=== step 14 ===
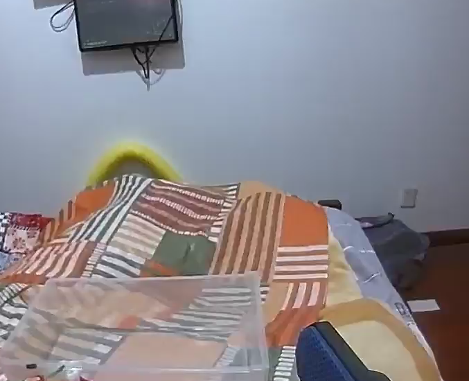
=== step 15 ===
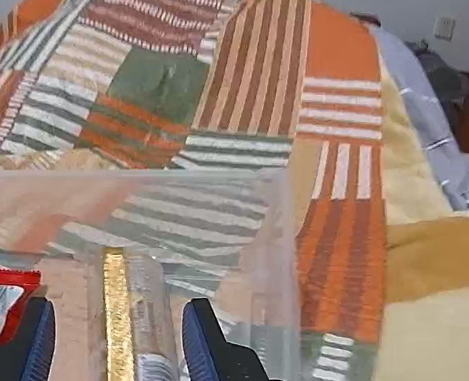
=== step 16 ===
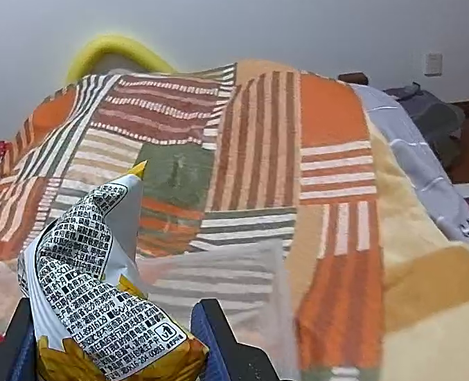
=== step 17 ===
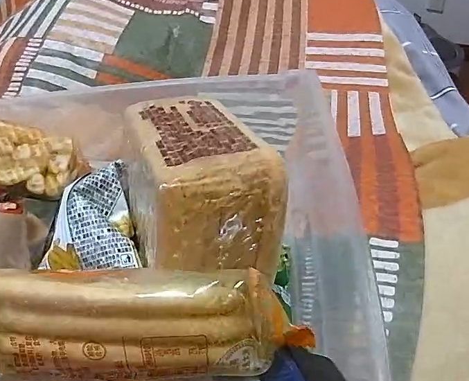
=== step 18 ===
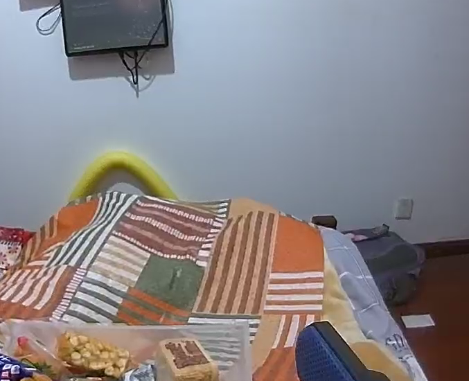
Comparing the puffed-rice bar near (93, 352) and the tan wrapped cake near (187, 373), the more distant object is the puffed-rice bar.
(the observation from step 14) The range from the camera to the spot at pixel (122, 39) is 1525 millimeters.
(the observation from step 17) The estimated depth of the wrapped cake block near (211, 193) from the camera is 113 millimeters.
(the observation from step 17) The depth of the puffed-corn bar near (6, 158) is 181 millimeters.
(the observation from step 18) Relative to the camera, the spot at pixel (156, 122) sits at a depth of 1647 millimeters.
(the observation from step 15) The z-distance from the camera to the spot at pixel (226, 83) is 534 millimeters.
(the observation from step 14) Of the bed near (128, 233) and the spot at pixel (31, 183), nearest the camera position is the bed near (128, 233).
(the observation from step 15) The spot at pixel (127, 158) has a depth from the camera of 451 millimeters.
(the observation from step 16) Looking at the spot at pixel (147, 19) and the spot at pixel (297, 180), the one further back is the spot at pixel (147, 19).
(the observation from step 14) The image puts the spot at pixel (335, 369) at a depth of 97 millimeters.
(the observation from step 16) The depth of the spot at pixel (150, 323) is 107 millimeters.
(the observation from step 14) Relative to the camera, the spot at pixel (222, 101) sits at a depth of 1714 millimeters.
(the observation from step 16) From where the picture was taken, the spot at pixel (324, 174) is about 552 millimeters away.
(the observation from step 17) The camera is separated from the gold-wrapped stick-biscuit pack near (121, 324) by 95 millimeters.
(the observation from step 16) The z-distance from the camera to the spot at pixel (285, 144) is 598 millimeters.
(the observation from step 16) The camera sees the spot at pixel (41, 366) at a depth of 93 millimeters.
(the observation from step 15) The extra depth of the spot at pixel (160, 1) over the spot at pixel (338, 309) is 368 millimeters.
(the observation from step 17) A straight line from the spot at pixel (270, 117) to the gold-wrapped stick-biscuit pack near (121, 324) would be 148 millimeters long.
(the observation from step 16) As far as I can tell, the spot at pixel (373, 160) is 543 millimeters from the camera.
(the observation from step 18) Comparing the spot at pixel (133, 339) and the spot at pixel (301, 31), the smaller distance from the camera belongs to the spot at pixel (133, 339).
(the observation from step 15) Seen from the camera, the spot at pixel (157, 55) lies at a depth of 532 millimeters.
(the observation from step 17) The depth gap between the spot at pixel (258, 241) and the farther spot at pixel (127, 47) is 362 millimeters.
